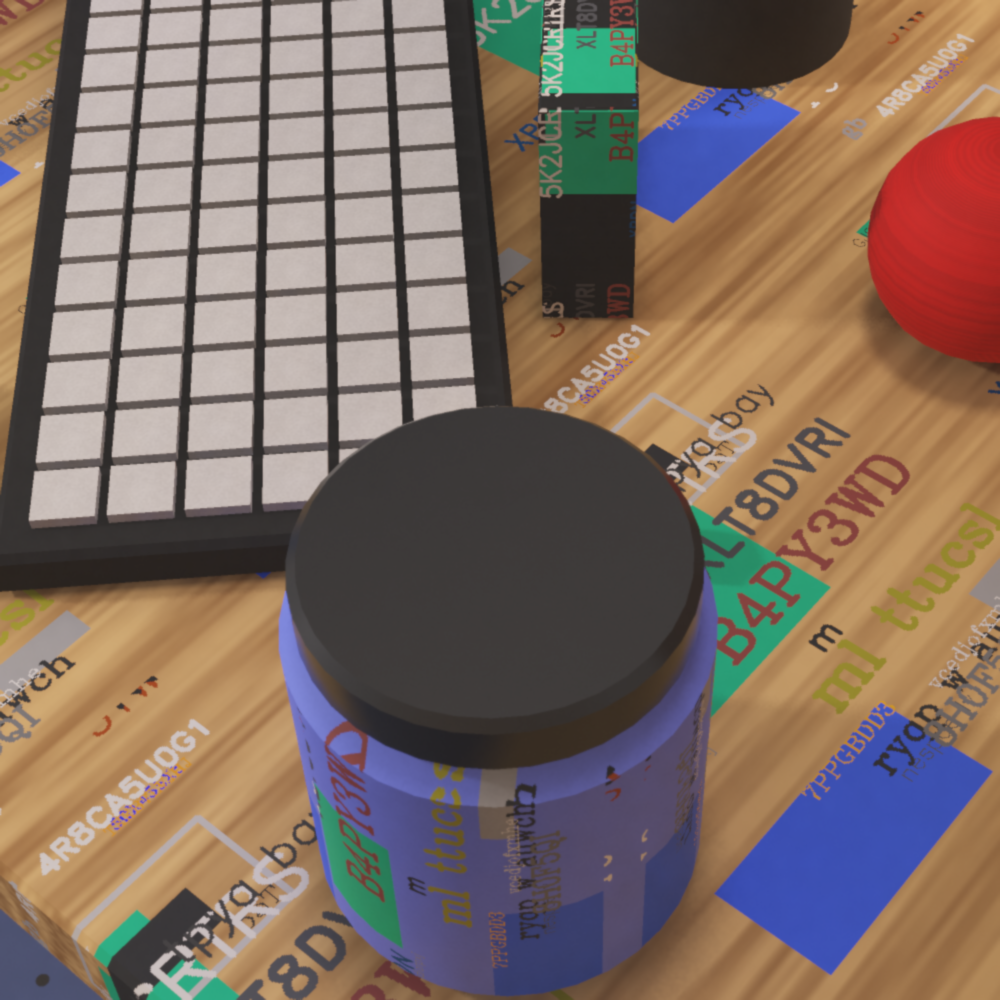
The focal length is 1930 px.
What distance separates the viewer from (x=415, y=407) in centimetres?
49.0

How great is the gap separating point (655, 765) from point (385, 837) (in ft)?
0.172

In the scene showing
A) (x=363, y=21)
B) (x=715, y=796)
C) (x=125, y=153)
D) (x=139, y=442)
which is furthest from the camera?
(x=363, y=21)

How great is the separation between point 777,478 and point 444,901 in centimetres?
17.0

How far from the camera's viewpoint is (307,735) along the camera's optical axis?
359 mm

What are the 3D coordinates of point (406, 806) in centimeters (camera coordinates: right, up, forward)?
(-1.7, -5.5, 34.7)

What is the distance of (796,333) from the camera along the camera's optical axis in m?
0.527

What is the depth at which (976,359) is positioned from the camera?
50.0 cm

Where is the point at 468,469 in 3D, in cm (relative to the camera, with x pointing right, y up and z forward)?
(-0.6, 0.6, 36.5)

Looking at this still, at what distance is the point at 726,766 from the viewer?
0.437 m

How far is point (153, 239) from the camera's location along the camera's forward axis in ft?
1.755

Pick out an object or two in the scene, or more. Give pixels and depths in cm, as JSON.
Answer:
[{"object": "box", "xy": [588, 157], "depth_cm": 48.9}]

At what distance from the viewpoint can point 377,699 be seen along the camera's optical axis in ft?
1.092

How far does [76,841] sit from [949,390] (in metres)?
0.252

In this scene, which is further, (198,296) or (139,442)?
(198,296)

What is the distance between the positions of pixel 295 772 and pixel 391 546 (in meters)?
0.105

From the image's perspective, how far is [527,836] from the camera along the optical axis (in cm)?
34.8

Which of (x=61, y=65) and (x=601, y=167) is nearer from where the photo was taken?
(x=601, y=167)
